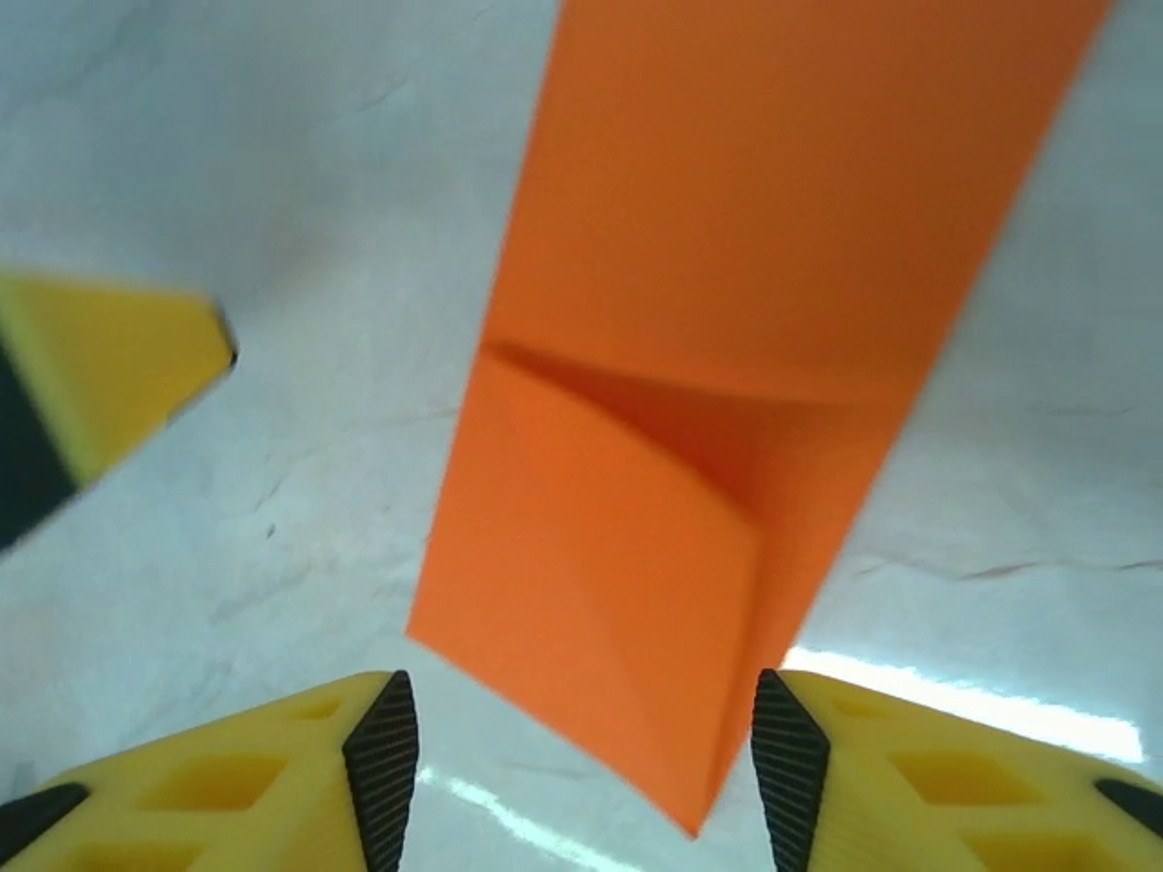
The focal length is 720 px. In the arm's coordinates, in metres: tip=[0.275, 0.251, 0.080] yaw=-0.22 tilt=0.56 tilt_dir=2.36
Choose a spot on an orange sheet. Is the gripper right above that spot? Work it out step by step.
Orange sheet: pixel (769, 186)
Going straight down, the gripper lands at: (737, 550)
Gap right in the image ≈ 0.005 m
Gap up in the image ≈ 0.075 m
Image right, in the arm's axes = (cos(yaw), sin(yaw)) = (cos(-0.22), sin(-0.22)) = (0.976, -0.218)
Image up, in the arm's axes = (-sin(yaw), cos(yaw)) = (0.218, 0.976)
Move = gap right × image right + gap up × image up = 0.005 × (0.976, -0.218) + 0.075 × (0.218, 0.976) = (0.021, 0.072) m
New position = tip + move = (0.275, 0.251) + (0.021, 0.072) = (0.296, 0.323) m
Distance to move = √(0.021² + 0.072²) = 0.075 m
Lined up (within 0.02 m)? 0.075 ≥ 0.02, so no
